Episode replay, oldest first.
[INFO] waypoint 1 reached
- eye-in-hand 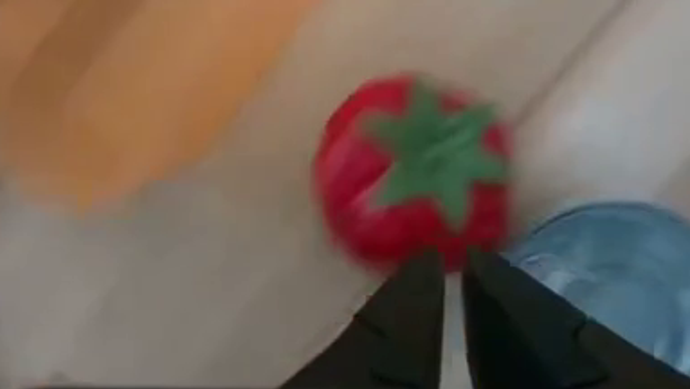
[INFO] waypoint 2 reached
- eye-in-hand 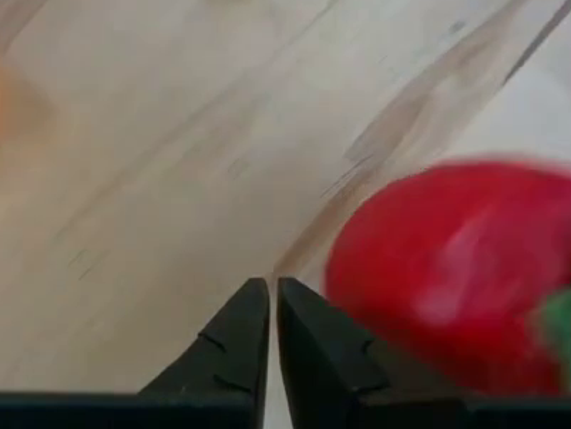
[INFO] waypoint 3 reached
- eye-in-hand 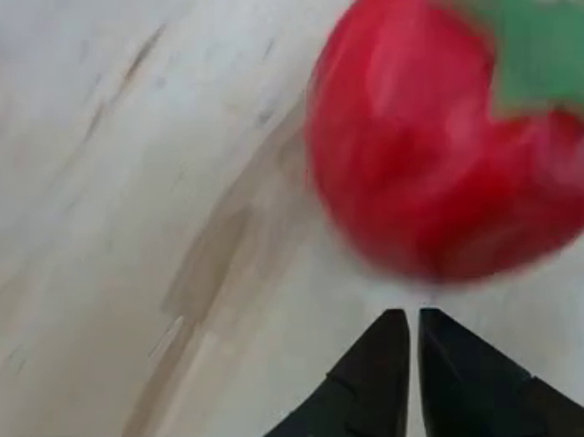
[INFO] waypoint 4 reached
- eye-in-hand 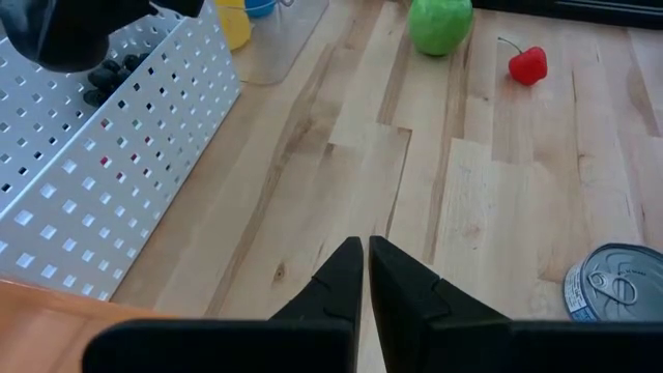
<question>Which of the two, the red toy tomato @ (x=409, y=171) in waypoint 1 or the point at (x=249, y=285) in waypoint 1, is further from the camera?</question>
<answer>The point at (x=249, y=285) in waypoint 1 is the more distant one.</answer>
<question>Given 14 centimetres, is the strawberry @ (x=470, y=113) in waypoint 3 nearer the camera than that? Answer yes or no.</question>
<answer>yes</answer>
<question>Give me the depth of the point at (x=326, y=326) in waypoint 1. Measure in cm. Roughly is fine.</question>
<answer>Estimated at 23 centimetres.</answer>
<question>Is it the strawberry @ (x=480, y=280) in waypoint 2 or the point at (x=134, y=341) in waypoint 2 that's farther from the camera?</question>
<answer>The point at (x=134, y=341) in waypoint 2 is more distant.</answer>
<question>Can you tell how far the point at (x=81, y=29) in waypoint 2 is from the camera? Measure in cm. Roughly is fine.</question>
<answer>Looks like 13 centimetres.</answer>
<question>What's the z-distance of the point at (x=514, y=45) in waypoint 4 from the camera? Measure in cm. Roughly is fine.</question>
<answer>Looks like 46 centimetres.</answer>
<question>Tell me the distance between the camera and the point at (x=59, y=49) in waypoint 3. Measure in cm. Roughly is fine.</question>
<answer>About 14 centimetres from the camera.</answer>
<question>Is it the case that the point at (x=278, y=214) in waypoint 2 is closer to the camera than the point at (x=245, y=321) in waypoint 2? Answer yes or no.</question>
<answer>no</answer>
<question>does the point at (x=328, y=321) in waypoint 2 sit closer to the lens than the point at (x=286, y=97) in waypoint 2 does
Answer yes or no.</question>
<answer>yes</answer>
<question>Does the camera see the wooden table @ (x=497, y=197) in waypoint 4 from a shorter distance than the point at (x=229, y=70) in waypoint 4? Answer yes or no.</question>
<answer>yes</answer>
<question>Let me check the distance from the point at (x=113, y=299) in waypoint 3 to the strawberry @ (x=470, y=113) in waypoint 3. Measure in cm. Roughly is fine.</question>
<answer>Straight line: 9 centimetres.</answer>
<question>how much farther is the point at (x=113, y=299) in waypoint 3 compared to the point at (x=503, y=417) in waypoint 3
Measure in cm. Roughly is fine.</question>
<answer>About 7 centimetres further away.</answer>
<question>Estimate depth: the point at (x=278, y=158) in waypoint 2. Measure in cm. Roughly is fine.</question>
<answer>14 centimetres from the camera.</answer>
